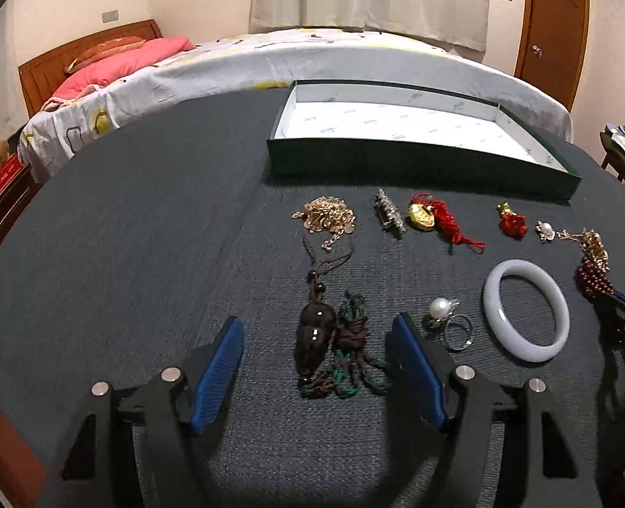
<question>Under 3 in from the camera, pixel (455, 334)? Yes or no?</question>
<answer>No</answer>
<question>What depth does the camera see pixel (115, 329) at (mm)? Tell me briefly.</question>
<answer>From the lens, pixel (115, 329) is about 122 mm away.</answer>
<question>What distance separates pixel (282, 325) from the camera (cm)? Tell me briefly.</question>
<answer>From where the picture was taken, pixel (282, 325) is about 12.7 cm away.</answer>
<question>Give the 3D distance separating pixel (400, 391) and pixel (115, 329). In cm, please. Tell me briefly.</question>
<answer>From pixel (400, 391) to pixel (115, 329) it is 15.7 cm.</answer>
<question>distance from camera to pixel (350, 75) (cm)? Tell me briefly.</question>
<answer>The distance from the camera to pixel (350, 75) is 47.6 cm.</answer>
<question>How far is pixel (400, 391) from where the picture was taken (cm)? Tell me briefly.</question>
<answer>In camera coordinates, pixel (400, 391) has a depth of 10.3 cm.</answer>
